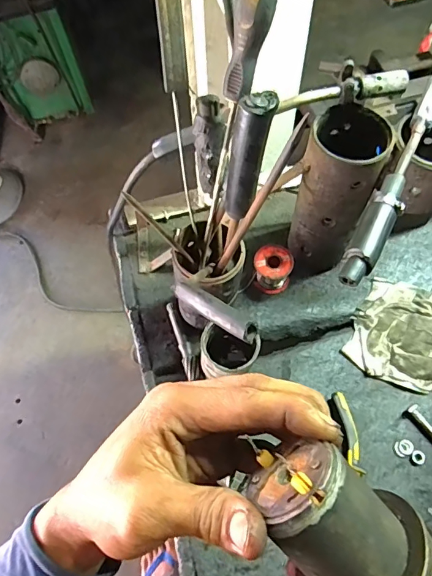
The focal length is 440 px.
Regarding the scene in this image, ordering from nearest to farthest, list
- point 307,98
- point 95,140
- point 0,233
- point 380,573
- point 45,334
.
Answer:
point 380,573, point 307,98, point 45,334, point 0,233, point 95,140

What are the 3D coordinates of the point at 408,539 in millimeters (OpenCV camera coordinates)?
(90, 118, 205)

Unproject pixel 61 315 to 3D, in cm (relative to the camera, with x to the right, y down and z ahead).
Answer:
(-55.6, 10.1, 157.5)

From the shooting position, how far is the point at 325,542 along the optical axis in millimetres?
183

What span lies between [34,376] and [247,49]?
1399mm

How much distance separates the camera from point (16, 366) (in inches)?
59.78

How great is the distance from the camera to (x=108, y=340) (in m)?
1.56

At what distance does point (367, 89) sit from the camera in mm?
479

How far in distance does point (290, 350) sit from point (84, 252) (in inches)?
50.92

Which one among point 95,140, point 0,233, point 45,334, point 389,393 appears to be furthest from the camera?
point 95,140

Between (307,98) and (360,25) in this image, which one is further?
(360,25)

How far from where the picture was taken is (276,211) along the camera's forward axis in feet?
2.35

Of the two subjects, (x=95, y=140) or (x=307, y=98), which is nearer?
(x=307, y=98)

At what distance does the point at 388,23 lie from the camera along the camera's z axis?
84.82 inches

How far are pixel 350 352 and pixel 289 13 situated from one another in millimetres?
496

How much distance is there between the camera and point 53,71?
5.975ft

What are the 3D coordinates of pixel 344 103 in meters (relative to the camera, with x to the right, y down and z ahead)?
(0.141, -0.203, 0.481)

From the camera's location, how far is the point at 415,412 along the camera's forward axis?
56.8 centimetres

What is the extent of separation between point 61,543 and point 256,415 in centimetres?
13.8

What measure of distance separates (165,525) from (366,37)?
8.461ft

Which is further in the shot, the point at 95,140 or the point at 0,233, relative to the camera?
the point at 95,140

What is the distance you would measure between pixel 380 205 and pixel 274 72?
0.38 m

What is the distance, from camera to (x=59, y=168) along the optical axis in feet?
5.98
